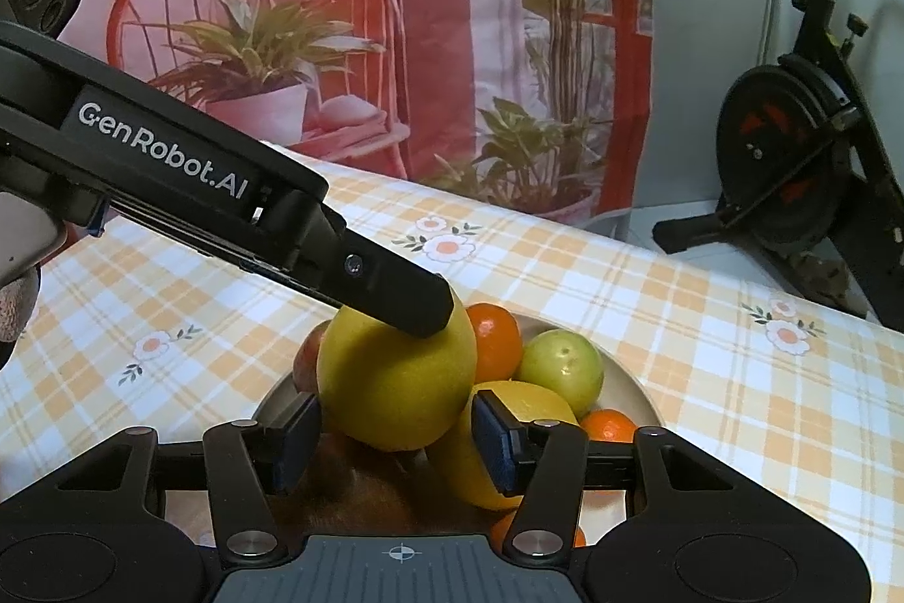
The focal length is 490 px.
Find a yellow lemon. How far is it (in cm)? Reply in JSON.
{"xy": [391, 388], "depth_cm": 12.5}
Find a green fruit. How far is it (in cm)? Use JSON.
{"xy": [560, 359], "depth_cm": 20.7}
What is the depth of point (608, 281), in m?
0.321
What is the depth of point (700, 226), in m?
1.149
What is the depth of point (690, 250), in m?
1.137
